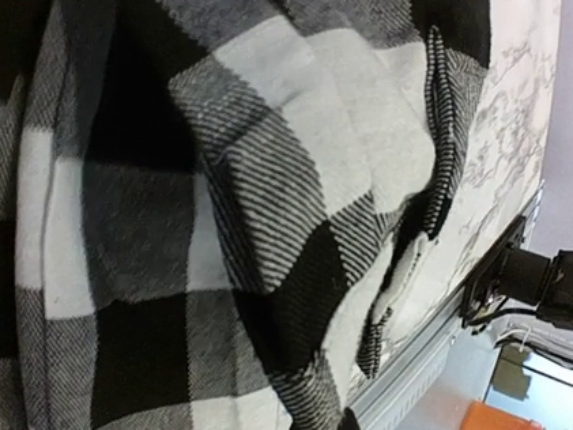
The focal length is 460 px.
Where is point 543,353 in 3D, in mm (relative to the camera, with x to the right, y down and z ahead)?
(446, 250, 695)

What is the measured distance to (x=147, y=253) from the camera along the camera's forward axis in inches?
4.85

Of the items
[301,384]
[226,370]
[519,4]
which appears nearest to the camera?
[301,384]

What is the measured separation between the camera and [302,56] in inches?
3.02

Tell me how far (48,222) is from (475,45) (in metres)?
0.112

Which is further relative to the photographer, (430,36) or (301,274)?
(430,36)

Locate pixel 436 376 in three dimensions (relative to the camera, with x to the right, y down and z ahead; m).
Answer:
(0.161, 0.179, 0.465)

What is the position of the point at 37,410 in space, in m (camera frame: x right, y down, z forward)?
(-0.063, 0.049, 0.097)

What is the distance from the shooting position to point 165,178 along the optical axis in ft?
0.397

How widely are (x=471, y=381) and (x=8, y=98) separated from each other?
726 mm

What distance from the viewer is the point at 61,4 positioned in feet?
0.278

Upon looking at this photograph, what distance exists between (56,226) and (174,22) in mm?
55

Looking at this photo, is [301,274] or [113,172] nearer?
[301,274]

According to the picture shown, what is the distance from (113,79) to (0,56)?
0.093 ft

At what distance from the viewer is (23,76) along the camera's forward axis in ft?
0.278

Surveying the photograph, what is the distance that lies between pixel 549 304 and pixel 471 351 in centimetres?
16.1

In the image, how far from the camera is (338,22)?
8.4 cm

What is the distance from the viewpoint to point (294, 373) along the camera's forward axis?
0.065 m

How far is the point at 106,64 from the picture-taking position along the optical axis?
0.318 ft

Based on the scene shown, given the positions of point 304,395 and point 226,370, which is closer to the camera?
point 304,395

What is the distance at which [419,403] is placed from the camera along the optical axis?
450 millimetres

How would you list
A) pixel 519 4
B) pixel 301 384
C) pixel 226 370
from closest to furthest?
pixel 301 384
pixel 226 370
pixel 519 4
